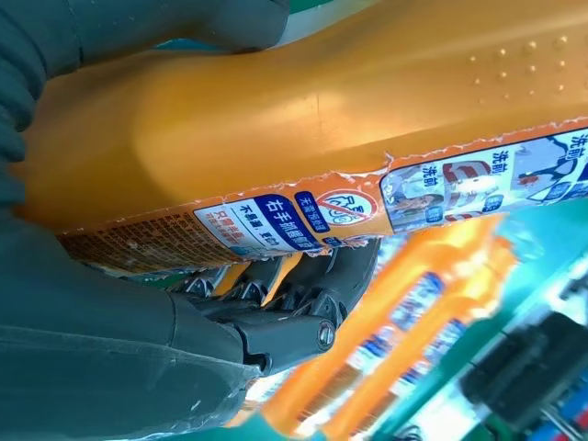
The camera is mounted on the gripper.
### How far back from the lens is point (387, 267)? (Unit: centimeters) Roughly is fine. Format: JSON
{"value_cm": 32}

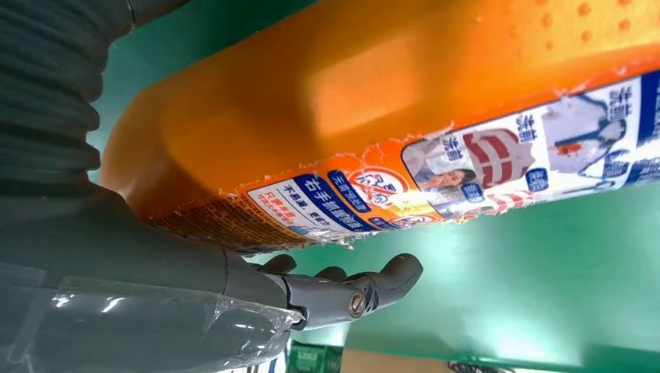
### How far back from the lens is point (571, 204)? (Unit: centimeters) Roughly is fine. Format: JSON
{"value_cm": 20}

